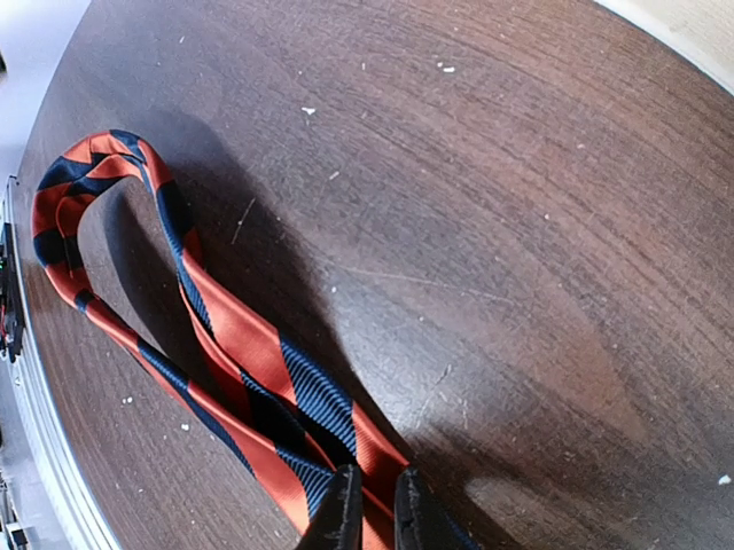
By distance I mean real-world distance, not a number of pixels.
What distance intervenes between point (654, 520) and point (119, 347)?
0.227 metres

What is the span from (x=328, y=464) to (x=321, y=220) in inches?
2.81

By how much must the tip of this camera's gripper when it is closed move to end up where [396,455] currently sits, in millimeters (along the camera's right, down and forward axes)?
(4, -7, 2)

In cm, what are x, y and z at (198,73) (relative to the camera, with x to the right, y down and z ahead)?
(-8.2, -9.4, 15.6)

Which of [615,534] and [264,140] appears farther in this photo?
[264,140]

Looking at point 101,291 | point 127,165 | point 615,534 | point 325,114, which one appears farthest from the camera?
point 101,291

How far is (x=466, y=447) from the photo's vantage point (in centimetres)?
8.9

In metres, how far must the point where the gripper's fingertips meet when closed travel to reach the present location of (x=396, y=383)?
0.027

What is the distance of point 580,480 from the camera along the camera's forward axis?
75 millimetres

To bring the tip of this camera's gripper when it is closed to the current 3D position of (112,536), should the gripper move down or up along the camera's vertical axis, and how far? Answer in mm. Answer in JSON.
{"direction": "down", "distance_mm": 127}

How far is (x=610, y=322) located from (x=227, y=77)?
0.537 ft

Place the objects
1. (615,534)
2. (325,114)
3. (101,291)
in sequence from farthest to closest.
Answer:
(101,291)
(325,114)
(615,534)

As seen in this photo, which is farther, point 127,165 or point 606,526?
point 127,165

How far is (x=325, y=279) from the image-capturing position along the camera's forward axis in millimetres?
112

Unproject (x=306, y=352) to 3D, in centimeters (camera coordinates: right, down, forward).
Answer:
(-2.0, 2.4, 11.3)

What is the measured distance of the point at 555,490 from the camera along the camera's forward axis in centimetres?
7.7

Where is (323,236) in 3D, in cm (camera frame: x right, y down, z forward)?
(-1.4, -1.0, 11.3)

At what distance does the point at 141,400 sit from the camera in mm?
157

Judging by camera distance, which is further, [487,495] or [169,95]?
[169,95]

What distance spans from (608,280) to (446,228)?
42mm

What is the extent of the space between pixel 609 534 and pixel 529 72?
120 mm

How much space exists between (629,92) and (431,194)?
0.195 ft

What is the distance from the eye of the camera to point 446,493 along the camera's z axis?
90mm

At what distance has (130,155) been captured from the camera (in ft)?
0.468

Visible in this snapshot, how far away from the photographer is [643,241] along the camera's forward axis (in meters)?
0.073

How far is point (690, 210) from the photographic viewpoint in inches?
2.67

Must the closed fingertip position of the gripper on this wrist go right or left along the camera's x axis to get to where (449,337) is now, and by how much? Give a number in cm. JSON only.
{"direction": "right", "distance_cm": 1.7}
